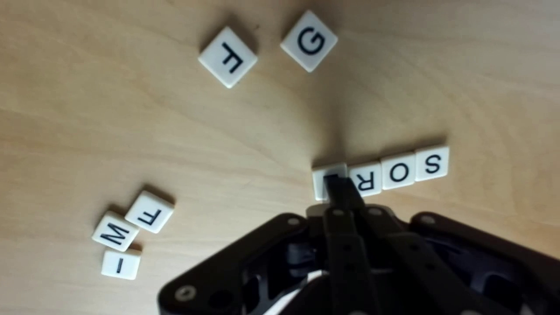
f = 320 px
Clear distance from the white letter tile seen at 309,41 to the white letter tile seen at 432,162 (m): 0.07
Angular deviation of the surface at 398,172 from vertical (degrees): 87
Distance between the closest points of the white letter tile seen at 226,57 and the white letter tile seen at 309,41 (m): 0.01
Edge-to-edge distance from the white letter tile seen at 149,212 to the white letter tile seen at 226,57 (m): 0.07
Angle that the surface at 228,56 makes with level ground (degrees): 1
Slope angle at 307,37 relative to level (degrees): 1
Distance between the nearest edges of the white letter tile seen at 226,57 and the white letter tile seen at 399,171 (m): 0.08
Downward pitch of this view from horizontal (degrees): 64
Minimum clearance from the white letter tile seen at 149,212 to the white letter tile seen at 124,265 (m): 0.02
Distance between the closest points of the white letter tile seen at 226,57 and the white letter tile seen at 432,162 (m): 0.10
